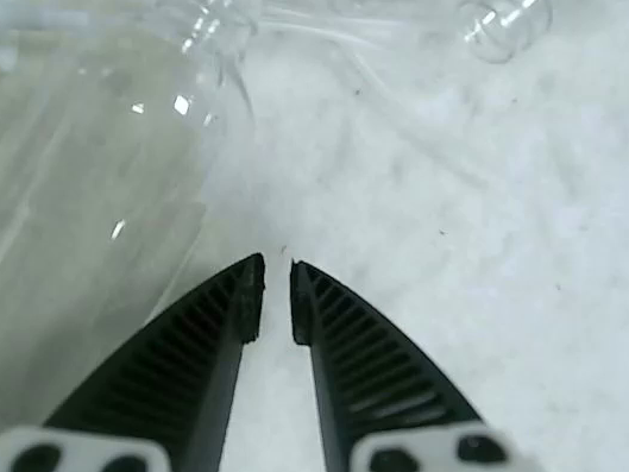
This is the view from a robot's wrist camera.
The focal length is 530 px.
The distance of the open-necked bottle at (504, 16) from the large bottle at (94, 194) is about 118 mm.
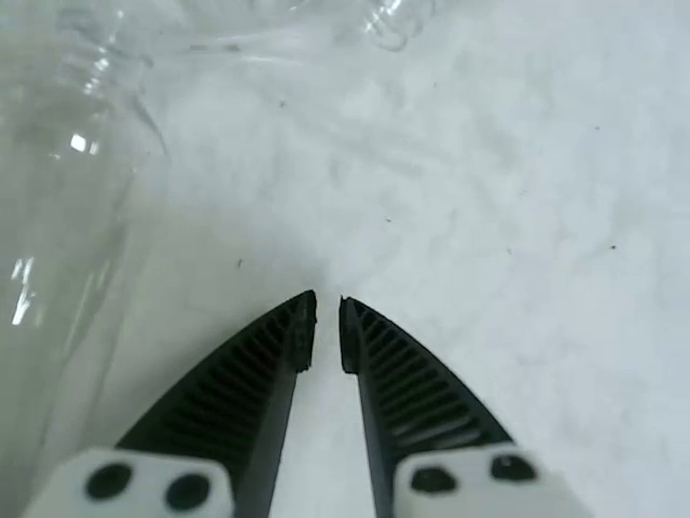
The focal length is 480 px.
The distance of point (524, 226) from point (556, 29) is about 62 mm.
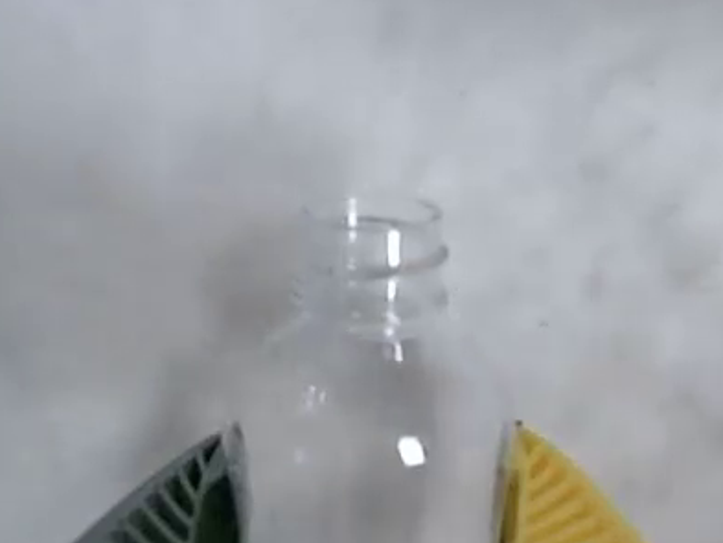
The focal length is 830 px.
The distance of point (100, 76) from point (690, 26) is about 85 mm.
